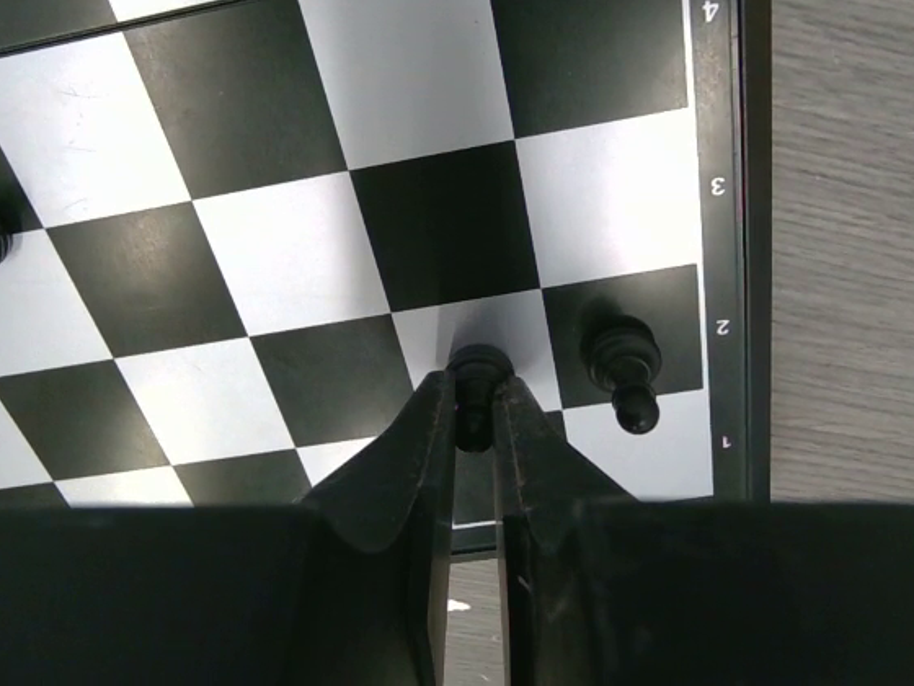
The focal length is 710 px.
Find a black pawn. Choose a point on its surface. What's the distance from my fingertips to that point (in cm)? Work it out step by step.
Where the fingertips would meet: pixel (471, 388), depth ≈ 14.9 cm
Black pawn: pixel (622, 355), depth ≈ 14.4 cm
Ahead = object depth − fingertip depth = 14.4 − 14.9 = -0.5 cm
Right of the fingertips ≈ 3.1 cm
Down from the fingertips ≈ -0.7 cm
Straight-line distance = √(ahead² + right² + down²) = √((-0.5)² + 3.1² + (-0.7)²) = 3.2 cm
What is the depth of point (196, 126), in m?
0.129
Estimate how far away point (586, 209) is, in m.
0.136
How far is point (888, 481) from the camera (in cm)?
19.1
